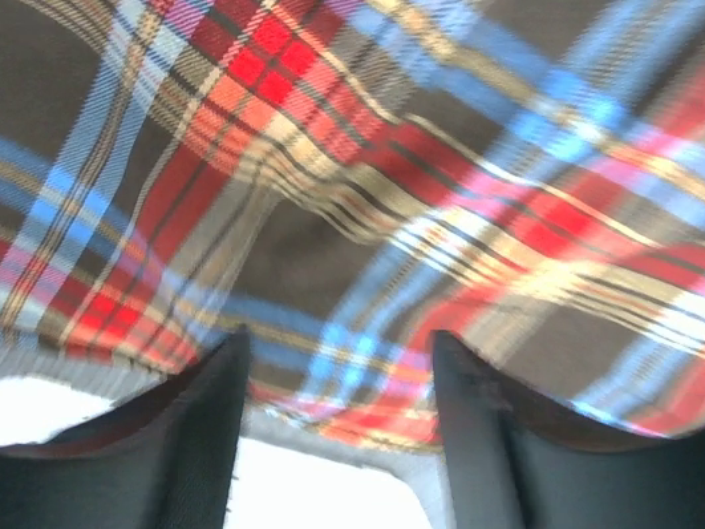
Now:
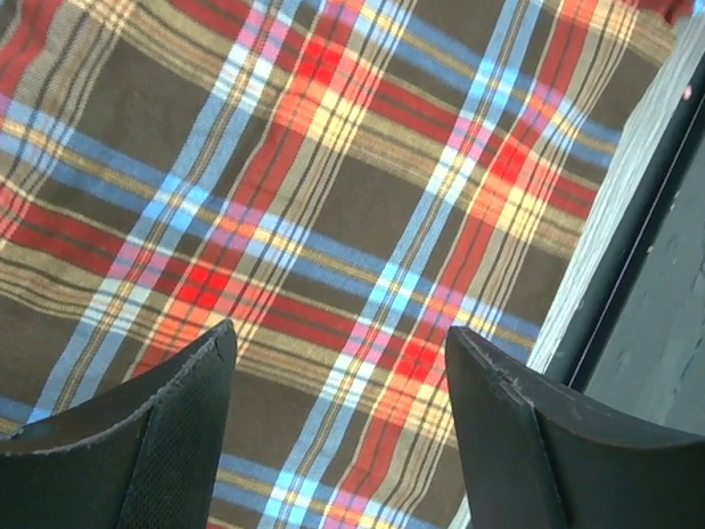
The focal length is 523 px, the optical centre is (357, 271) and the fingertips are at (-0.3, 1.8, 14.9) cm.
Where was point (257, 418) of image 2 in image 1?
[565, 353]
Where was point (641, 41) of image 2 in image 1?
out of view
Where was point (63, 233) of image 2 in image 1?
[396, 146]
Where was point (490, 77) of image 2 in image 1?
out of view
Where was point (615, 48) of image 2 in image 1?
out of view
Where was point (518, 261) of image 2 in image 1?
out of view
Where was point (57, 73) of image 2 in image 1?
out of view
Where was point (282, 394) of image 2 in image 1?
[603, 331]
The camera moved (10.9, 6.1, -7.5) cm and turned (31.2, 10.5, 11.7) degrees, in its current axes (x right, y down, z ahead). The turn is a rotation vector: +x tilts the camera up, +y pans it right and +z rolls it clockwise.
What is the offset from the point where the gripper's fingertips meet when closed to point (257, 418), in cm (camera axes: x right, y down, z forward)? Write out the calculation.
Match in image 1: (565, 353)
Lens distortion: small
Without the rotation = (565, 353) rotated by (-31.2, -10.5, -11.7) degrees = (543, 641)
Disparity in x = 543 - 257 = 286 px
Pixels from centre = 543 - 357 = 186 px
Depth = (focal length · move right - pixels from centre · move ahead) / disparity = (523 · 10.9 - 186 · (-7.5)) / 286 = (5700.7 - (-1395)) / 286 = 7095.7 / 286 = 24.8 cm
Right of the camera = (x - centre x) · depth / focal length = (257 - 357) · 24.8 / 523 = -4.7 cm
Down from the camera = (y - centre y) · depth / focal length = (418 - 271) · 24.8 / 523 = 7.0 cm
From the fingertips = (right, down, depth) - fingertips = (-4.7, 7.0, 24.8) - (-0.3, 1.8, 14.9) = (-4.4, 5.2, 9.9) cm
Between the fingers? no
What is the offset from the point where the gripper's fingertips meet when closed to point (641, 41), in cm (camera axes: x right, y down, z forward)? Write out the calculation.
Match in image 1: out of view, so can't triangulate
Estimated depth ≈ 28.5 cm
Right of the camera ≈ 15.7 cm
Down from the camera ≈ -12.7 cm
From the fingertips = (right, down, depth) - fingertips = (15.7, -12.7, 28.5) - (-0.3, 1.8, 14.9) = (16.0, -14.5, 13.6) cm
Between the fingers? no
